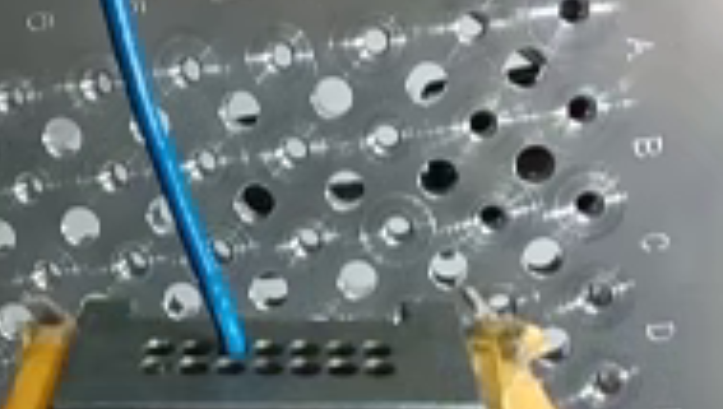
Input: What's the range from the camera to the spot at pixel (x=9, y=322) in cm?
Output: roughly 26.2cm
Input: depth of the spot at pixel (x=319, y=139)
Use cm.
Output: roughly 25.5cm
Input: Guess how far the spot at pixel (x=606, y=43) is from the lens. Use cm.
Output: roughly 25.9cm
